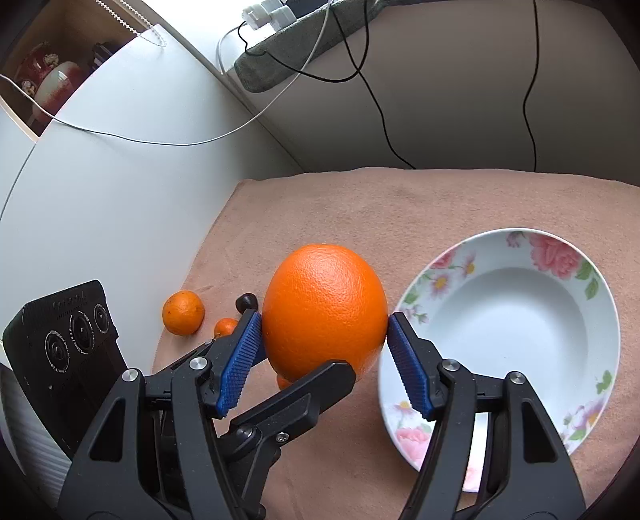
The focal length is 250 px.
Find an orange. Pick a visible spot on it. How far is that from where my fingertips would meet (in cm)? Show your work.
Where the fingertips would meet: pixel (323, 320), depth ≈ 12.9 cm
Orange: pixel (325, 302), depth ≈ 9.8 cm
Forward = object depth − fingertip depth = 9.8 − 12.9 = -3.1 cm
Right of the fingertips ≈ 0.0 cm
Down from the fingertips ≈ -1.6 cm
Straight-line distance = √(forward² + right² + down²) = √((-3.1)² + 0.0² + (-1.6)²) = 3.5 cm
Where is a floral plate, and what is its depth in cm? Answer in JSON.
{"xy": [514, 299], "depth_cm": 13.5}
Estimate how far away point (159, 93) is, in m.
0.292
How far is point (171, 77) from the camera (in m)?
0.297
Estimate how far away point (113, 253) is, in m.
0.283
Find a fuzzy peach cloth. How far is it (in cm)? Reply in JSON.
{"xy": [399, 219], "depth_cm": 23.3}
